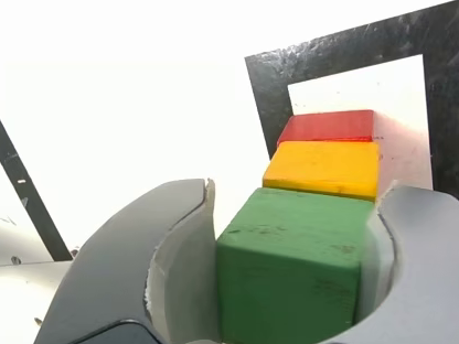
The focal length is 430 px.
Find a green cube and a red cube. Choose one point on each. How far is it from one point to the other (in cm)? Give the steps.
Green cube: pixel (289, 269), depth ≈ 11.0 cm
Red cube: pixel (328, 127), depth ≈ 19.6 cm
Gap in the image plane ≈ 6.5 cm
Depth gap = 19.6 - 11.0 = 8.6 cm
Total distance = sqrt(gap in the image plane^2 + depth gap^2) = sqrt(6.5^2 + 8.6^2) = 10.8 cm
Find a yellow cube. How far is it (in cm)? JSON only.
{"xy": [322, 170], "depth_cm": 15.6}
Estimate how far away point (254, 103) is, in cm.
22.3
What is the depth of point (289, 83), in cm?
21.2
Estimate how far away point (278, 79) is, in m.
0.21
